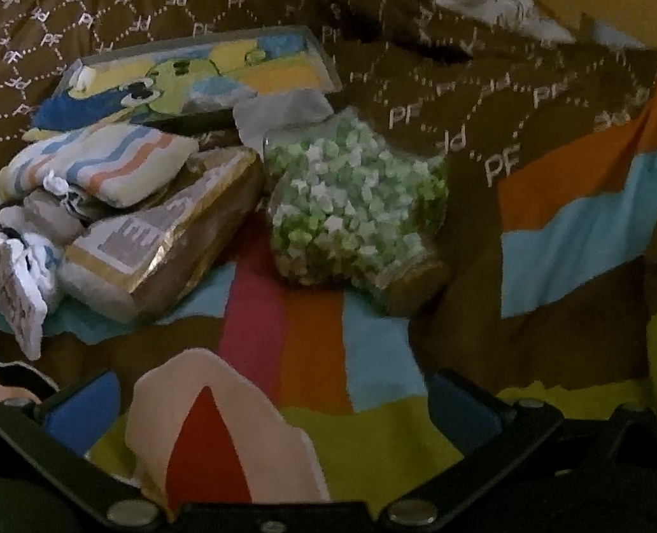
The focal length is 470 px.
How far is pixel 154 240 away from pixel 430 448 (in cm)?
24.6

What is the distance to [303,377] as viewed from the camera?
0.320 m

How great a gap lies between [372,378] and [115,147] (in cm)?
29.6

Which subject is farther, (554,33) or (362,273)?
(554,33)

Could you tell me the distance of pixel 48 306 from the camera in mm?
325

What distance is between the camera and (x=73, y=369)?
30.8 cm

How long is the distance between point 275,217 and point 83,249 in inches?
6.28

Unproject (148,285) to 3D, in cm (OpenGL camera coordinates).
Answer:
(-13.2, -1.4, -33.2)

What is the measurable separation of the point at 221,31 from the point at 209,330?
635 millimetres

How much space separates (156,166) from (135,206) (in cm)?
4.0

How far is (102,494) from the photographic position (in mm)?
57

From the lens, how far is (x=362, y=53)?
671mm

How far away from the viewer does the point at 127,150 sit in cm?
38.9

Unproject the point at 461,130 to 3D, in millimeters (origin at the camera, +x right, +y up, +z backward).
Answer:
(136, 139, -458)

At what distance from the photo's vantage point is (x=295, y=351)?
1.104ft

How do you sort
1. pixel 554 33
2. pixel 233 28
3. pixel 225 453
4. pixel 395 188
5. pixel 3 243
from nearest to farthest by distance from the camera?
pixel 225 453, pixel 3 243, pixel 395 188, pixel 554 33, pixel 233 28

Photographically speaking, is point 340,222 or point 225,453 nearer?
point 225,453

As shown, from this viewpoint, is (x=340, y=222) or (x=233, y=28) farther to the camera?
(x=233, y=28)

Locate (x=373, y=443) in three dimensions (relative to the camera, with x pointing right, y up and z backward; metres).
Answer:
(0.029, -0.108, -0.278)

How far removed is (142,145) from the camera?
0.398m

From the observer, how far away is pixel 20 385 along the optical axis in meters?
0.264

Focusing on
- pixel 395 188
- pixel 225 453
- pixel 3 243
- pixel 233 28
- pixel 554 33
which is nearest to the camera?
pixel 225 453

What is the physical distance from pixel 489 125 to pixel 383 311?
219mm
